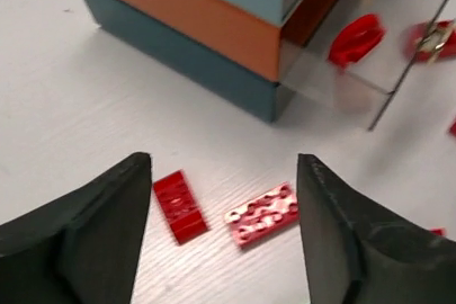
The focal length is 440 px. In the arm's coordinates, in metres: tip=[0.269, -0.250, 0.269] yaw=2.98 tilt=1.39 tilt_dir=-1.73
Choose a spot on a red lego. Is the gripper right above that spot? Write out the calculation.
Red lego: pixel (172, 193)
Where the gripper would land: (236, 280)
Offset right in the picture: about -0.057 m
Offset up in the picture: about 0.070 m
Picture right, in the arm's axes = (cos(yaw), sin(yaw)) = (cos(2.98), sin(2.98)) = (-0.987, 0.161)
Picture up, in the arm's axes = (-sin(yaw), cos(yaw)) = (-0.161, -0.987)
Move = offset right * picture right + offset up * picture up = -0.057 * (-0.987, 0.161) + 0.070 * (-0.161, -0.987) = (0.045, -0.078) m
Goal = tip + move = (0.269, -0.250) + (0.045, -0.078) = (0.314, -0.328) m
Distance to move = sqrt(0.045^2 + (-0.078)^2) = 0.090 m
Lined up (within 0.02 m)? 0.090 >= 0.02, so no
